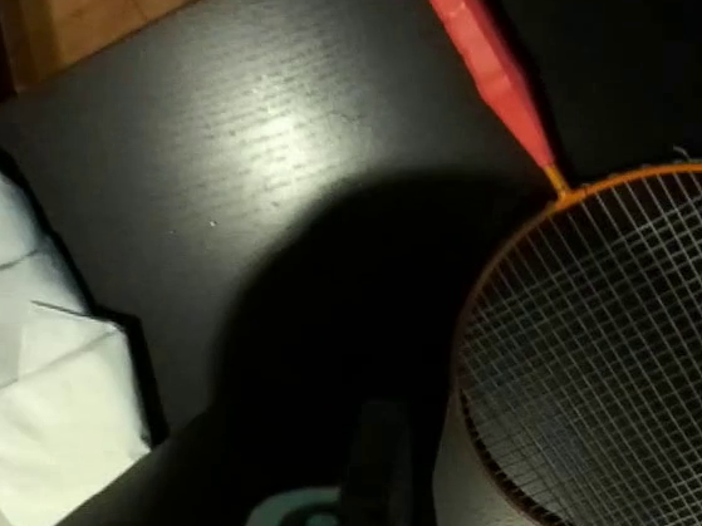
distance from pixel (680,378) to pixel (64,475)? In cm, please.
45.9 cm
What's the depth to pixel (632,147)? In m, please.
0.528 m
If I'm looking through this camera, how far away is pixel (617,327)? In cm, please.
57.2 cm
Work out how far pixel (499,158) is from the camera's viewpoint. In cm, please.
55.1 cm
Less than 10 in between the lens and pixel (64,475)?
nope
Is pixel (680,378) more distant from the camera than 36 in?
nope
